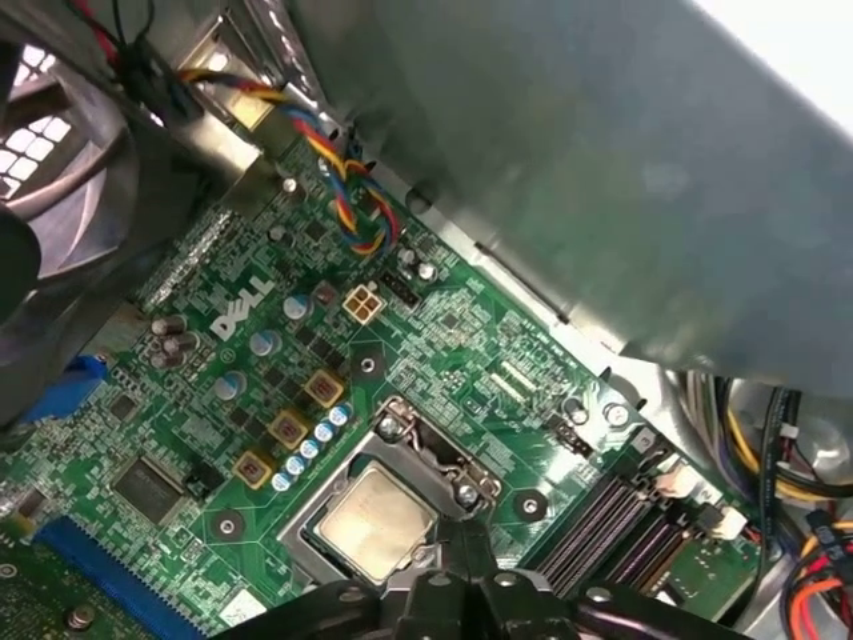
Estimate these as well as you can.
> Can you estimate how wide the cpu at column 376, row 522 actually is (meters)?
~0.030 m
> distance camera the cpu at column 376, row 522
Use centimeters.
~17.9 cm
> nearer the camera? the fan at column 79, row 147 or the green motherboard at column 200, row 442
The fan
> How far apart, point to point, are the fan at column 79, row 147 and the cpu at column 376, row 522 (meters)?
~0.140 m
